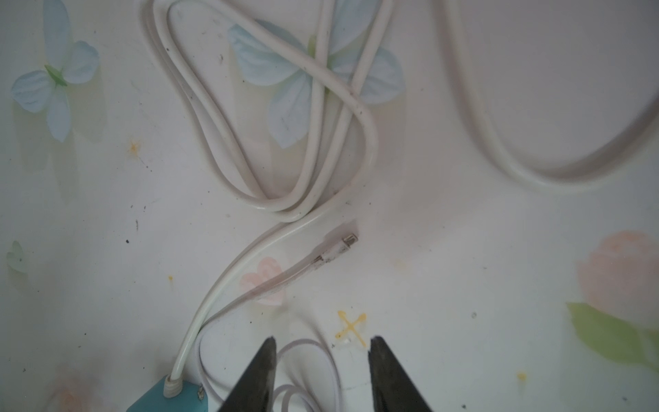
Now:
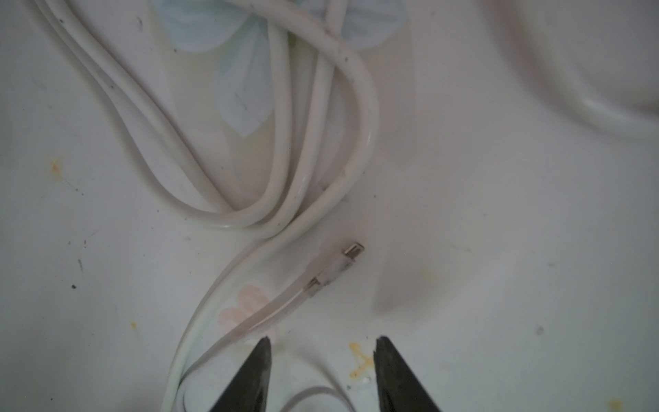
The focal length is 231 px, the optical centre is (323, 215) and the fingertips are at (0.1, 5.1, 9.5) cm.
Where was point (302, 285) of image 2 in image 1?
[309, 261]
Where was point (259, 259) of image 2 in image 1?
[280, 238]
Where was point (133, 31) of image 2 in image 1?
[215, 64]
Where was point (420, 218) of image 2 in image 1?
[398, 223]
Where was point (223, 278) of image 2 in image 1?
[250, 249]
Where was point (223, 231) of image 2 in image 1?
[258, 211]
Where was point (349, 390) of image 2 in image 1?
[333, 348]
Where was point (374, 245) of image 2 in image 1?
[364, 238]
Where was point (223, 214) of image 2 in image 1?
[261, 200]
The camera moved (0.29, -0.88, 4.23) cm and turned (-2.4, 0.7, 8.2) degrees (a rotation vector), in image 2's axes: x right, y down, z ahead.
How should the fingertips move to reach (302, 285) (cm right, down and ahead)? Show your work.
In image 1: (309, 261)
Lens distortion: small
With the camera's turn undone = (309, 261) rotated by (2.4, -0.7, -8.2) degrees = (312, 253)
Shift in y = 253 − 285 = -32 px
Pixels from centre = 253 − 215 = 38 px
Depth = (focal length × move down − pixels from centre × move ahead) ÷ shift = (231 × (-0.88) − 38 × 4.23) ÷ (-32) = (-203.28 − 160.74) ÷ (-32) = -364.02 ÷ (-32) = 11.4 cm
Right of the camera ≈ -1.1 cm
Down from the camera ≈ 3.3 cm
From the fingertips = (right, down, depth) − fingertips = (-1.1, 3.3, 11.4) − (0.1, 5.1, 9.5) = (-1.2, -1.8, 1.9) cm
Between the fingers? no
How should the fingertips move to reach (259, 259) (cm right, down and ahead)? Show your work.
In image 1: (280, 238)
Lens distortion: small
With the camera's turn undone = (280, 238) rotated by (2.4, -0.7, -8.2) degrees = (280, 234)
Shift in y = 234 − 259 = -25 px
Pixels from centre = 234 − 215 = 19 px
Depth = (focal length × move down − pixels from centre × move ahead) ÷ shift = (231 × (-0.88) − 19 × 4.23) ÷ (-25) = (-203.28 − 80.37) ÷ (-25) = -283.65 ÷ (-25) = 11.3 cm
Right of the camera ≈ -3.1 cm
Down from the camera ≈ 2.0 cm
From the fingertips = (right, down, depth) − fingertips = (-3.1, 2.0, 11.3) − (0.1, 5.1, 9.5) = (-3.2, -3.1, 1.8) cm
Between the fingers? no
